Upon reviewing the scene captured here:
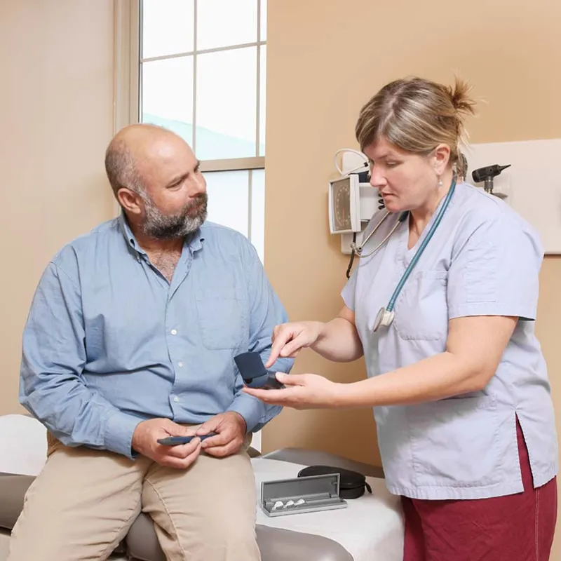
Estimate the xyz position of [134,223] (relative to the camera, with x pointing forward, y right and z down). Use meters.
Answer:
(1.81, -0.38, -0.15)

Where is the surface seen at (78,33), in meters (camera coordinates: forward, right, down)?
(3.09, -0.89, -1.09)

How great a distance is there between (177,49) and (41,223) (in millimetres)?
972

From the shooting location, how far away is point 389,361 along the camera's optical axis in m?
1.61

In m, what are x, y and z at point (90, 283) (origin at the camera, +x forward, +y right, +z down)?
(1.68, -0.46, 0.01)

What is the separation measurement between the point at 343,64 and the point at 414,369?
1125 mm

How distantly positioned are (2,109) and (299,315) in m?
1.67

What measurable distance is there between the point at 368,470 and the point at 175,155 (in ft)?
3.34

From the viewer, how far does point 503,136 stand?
1919 millimetres

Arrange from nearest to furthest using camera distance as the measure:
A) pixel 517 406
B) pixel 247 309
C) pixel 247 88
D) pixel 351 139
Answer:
1. pixel 517 406
2. pixel 247 309
3. pixel 351 139
4. pixel 247 88

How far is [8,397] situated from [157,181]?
1.77 metres

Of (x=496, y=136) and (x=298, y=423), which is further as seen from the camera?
(x=298, y=423)

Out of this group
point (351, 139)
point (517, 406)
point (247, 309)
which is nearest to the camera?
point (517, 406)

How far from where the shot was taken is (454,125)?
5.16 feet

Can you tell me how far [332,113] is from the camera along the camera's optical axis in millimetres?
2174

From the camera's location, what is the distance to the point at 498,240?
1463mm

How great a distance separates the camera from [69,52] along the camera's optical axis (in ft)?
10.1

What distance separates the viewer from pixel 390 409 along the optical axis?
5.31ft

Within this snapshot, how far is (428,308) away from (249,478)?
22.3 inches

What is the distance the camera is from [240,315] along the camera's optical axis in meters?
1.77

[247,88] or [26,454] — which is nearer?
[26,454]

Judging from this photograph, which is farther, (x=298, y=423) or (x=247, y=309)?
(x=298, y=423)

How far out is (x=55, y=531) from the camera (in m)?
1.45
